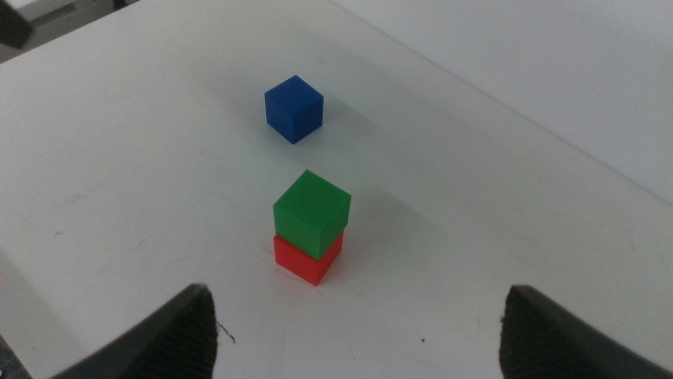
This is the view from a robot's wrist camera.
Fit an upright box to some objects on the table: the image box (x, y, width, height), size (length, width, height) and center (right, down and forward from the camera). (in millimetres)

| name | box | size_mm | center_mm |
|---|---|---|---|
| blue cube | [265, 76, 59, 68] | [52, 52, 58] | [-51, -88, 574] |

